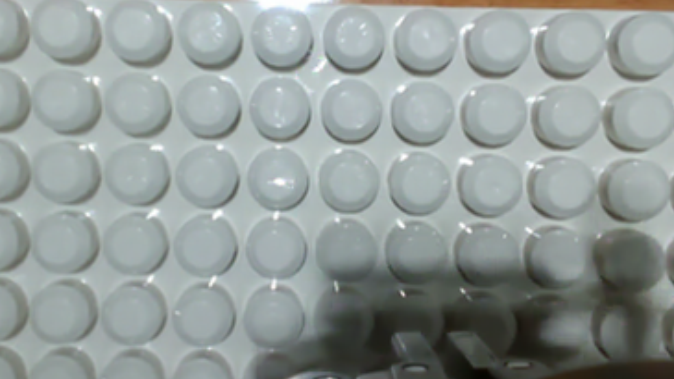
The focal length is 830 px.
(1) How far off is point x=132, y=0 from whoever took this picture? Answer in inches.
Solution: 14.1 inches
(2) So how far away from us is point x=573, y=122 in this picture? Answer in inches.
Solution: 14.6 inches
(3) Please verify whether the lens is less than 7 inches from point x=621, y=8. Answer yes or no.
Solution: no
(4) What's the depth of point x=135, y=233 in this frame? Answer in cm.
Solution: 36.5 centimetres
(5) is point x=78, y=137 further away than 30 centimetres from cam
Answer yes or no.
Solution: yes
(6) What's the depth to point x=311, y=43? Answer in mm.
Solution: 369 millimetres
